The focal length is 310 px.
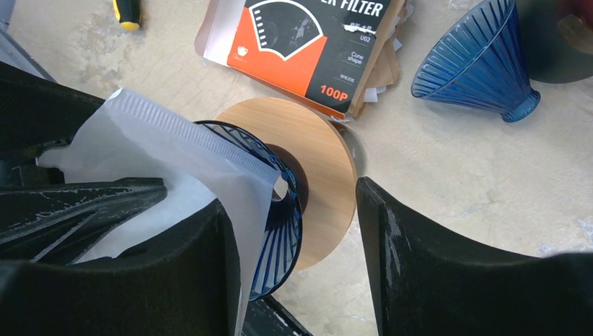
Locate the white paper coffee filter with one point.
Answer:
(174, 149)

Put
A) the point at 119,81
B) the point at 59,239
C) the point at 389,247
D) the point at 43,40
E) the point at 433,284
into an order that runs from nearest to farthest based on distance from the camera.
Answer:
the point at 433,284, the point at 389,247, the point at 59,239, the point at 119,81, the point at 43,40

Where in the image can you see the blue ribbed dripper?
(284, 229)

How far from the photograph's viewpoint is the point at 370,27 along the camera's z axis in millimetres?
255

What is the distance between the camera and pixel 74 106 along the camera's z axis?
5.63 inches

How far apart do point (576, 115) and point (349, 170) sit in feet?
0.709

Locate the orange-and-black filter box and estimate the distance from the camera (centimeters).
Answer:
(314, 34), 27.5 centimeters

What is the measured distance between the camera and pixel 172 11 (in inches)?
15.28

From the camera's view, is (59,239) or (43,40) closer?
(59,239)

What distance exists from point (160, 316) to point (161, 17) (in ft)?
1.382

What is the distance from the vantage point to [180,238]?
83 mm

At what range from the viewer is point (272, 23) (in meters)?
0.288

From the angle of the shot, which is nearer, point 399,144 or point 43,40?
point 399,144

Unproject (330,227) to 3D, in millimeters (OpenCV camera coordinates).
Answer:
(22, 38, 199)

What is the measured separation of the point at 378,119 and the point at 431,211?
10.5cm

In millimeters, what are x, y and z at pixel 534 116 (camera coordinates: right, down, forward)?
(206, -44, 266)

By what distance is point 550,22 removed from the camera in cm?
19.7

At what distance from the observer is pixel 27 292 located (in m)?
0.035

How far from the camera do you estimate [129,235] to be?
0.459ft
